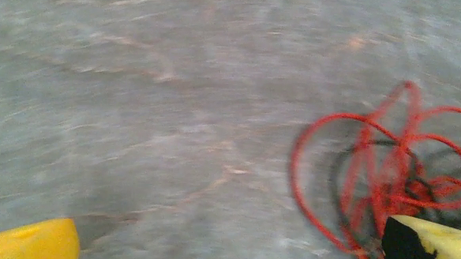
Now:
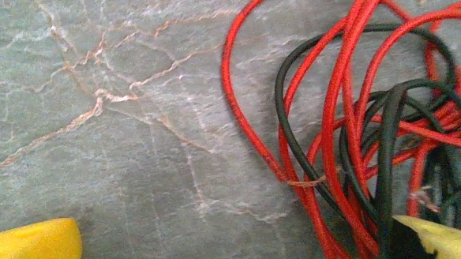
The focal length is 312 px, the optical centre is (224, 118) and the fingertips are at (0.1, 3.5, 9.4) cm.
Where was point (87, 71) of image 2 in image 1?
[220, 153]
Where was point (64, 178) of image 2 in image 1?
[207, 219]
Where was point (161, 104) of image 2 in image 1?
[260, 177]
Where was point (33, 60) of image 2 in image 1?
[192, 144]
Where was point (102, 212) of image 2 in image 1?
[228, 243]
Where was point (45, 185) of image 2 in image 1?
[196, 223]
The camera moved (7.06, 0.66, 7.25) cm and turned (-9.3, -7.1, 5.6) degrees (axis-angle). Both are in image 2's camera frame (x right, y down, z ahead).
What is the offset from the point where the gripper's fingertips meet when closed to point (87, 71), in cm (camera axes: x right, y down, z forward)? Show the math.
In image 1: (220, 153)
Lens distortion: small
Without the rotation = (220, 153) rotated by (9.3, 7.1, -5.6) degrees = (260, 101)
Shift in x = 260 - 87 = 173 px
Pixels from centre = 260 - 224 = 36 px
Depth = (focal length * move right - pixels from centre * move ahead) / shift = (312 * 7.06 - 36 * 7.25) / 173 = (2202.72 - 261) / 173 = 1941.72 / 173 = 11.2 cm
Right of the camera = (x - centre x) * depth / focal length = (87 - 224) * 11.2 / 312 = -4.9 cm
Down from the camera = (y - centre y) * depth / focal length = (71 - 118) * 11.2 / 312 = -1.7 cm
From the fingertips = (right, down, depth) - fingertips = (-4.9, -1.7, 11.2) - (0.1, 3.5, 9.4) = (-5.0, -5.2, 1.8) cm
Is that point where the fingertips would close? no
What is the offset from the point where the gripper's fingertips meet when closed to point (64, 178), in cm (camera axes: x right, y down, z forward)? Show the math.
In image 1: (207, 219)
Lens distortion: small
Without the rotation = (207, 219) rotated by (9.3, 7.1, -5.6) degrees = (253, 165)
Shift in x = 253 - 64 = 189 px
Pixels from centre = 253 - 224 = 29 px
Depth = (focal length * move right - pixels from centre * move ahead) / shift = (312 * 7.06 - 29 * 7.25) / 189 = (2202.72 - 210.25) / 189 = 1992.47 / 189 = 10.5 cm
Right of the camera = (x - centre x) * depth / focal length = (64 - 224) * 10.5 / 312 = -5.4 cm
Down from the camera = (y - centre y) * depth / focal length = (178 - 118) * 10.5 / 312 = 2.0 cm
From the fingertips = (right, down, depth) - fingertips = (-5.4, 2.0, 10.5) - (0.1, 3.5, 9.4) = (-5.5, -1.5, 1.1) cm
Is that point where the fingertips would close? no
